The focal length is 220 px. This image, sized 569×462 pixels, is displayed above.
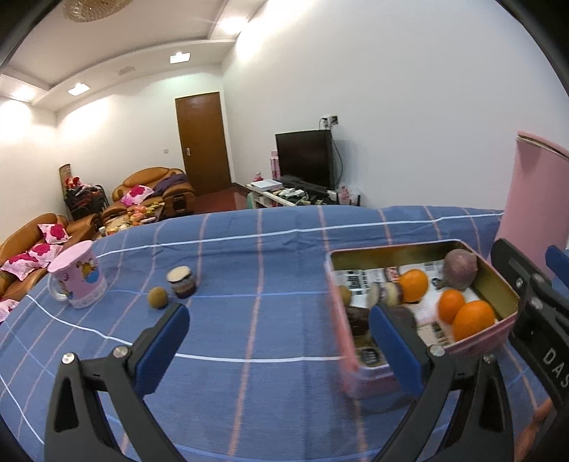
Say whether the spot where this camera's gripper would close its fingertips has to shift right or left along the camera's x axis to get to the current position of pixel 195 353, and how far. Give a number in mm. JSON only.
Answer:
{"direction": "left", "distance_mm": 79}

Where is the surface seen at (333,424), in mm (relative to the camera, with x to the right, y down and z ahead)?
(39, 130, 111)

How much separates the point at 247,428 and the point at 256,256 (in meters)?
0.212

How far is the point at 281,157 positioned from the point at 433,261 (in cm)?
192.4

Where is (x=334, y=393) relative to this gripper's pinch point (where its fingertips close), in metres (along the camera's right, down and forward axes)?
(0.044, 0.082, 0.005)

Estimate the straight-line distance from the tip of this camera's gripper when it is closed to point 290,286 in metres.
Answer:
0.133

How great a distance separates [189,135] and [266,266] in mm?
4259

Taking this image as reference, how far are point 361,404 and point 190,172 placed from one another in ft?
14.416

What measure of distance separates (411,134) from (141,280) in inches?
51.11

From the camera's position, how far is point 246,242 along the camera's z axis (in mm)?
300

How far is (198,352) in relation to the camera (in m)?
0.183

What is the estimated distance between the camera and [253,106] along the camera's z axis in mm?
2554

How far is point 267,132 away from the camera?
244.2 centimetres

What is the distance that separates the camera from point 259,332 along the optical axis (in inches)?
7.96

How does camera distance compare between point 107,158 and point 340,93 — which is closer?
point 340,93

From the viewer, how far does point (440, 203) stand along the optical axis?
0.893 meters

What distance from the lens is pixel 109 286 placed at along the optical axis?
292mm

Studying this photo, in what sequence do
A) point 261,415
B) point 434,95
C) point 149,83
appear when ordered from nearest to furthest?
point 261,415 → point 434,95 → point 149,83

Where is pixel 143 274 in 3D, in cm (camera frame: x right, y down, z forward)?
(-21.7, 5.2, 30.2)

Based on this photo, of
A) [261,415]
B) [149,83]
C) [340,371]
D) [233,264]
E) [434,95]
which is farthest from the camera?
[149,83]

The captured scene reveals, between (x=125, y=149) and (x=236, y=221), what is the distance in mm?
4261

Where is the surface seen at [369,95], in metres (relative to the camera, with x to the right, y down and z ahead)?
(0.571, -0.927, 1.045)

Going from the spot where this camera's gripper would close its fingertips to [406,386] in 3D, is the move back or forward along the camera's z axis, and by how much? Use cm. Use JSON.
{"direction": "back", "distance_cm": 7.2}

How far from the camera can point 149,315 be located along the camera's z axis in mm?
229

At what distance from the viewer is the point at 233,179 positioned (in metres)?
4.335

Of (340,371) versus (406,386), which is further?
(340,371)

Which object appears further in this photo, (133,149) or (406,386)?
(133,149)
